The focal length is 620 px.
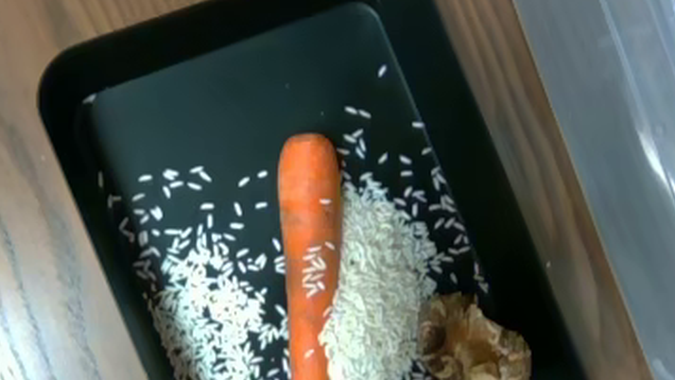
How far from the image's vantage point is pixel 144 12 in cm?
30.7

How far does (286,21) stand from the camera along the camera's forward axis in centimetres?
32.2

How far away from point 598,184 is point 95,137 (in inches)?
10.26

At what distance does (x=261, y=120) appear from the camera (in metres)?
0.314

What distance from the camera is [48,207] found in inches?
11.16

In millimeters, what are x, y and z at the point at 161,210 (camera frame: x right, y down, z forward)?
(-87, 10, 295)

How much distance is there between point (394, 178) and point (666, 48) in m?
0.128

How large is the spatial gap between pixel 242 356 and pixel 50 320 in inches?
3.76

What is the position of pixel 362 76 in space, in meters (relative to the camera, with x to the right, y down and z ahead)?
(0.011, -0.059, 0.331)

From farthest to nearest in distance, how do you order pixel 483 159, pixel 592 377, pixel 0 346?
pixel 592 377 > pixel 483 159 > pixel 0 346

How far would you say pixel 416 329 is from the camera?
31.5 centimetres

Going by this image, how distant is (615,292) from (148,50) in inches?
11.00

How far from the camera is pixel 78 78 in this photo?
0.920ft

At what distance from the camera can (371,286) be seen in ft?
1.013

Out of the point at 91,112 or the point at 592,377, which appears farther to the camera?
the point at 592,377

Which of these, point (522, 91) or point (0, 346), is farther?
point (522, 91)

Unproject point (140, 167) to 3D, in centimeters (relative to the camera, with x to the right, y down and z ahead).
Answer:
(-9.7, -1.1, 29.5)

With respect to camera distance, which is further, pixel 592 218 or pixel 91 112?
pixel 592 218

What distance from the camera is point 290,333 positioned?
294 mm

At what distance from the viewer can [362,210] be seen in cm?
31.8

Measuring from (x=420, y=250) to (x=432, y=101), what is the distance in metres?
0.077

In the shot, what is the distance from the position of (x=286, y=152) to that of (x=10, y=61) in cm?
14.3

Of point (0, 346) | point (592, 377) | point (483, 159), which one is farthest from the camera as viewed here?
point (592, 377)
